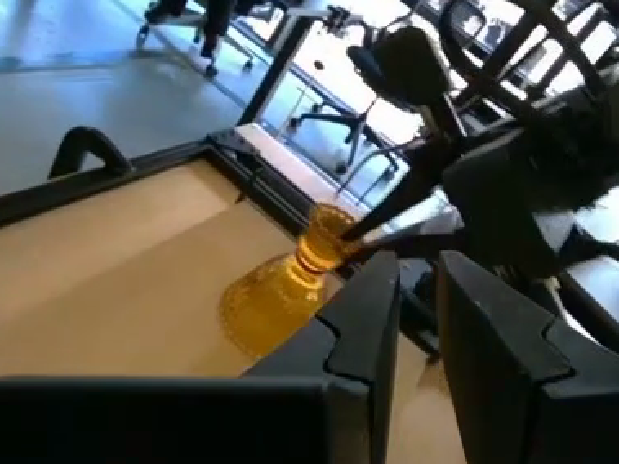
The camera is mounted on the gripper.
Gripper needs to face the amber candle stick holder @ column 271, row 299. What's the shift across and up/down?
left 0.068 m; down 0.121 m
Compute the depth of the amber candle stick holder in camera coordinates.
0.321 m
